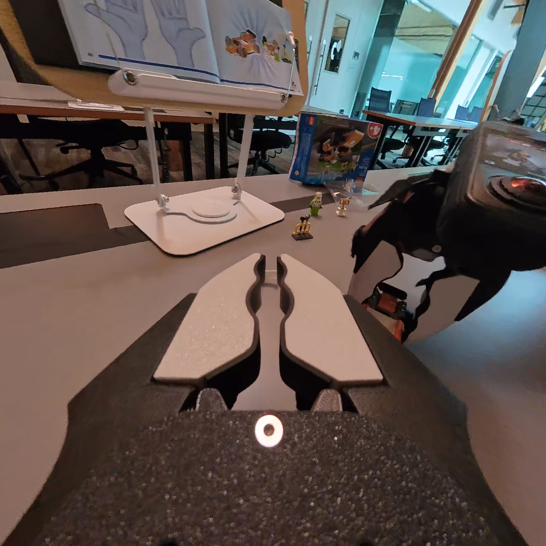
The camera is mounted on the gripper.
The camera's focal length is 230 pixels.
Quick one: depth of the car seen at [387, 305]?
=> 9.4 in.
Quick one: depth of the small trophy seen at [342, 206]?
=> 17.8 in.
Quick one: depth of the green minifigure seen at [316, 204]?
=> 17.0 in.
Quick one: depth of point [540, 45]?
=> 29.7 in.
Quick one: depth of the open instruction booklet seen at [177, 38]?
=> 9.2 in.
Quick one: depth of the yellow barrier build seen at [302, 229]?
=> 15.5 in.
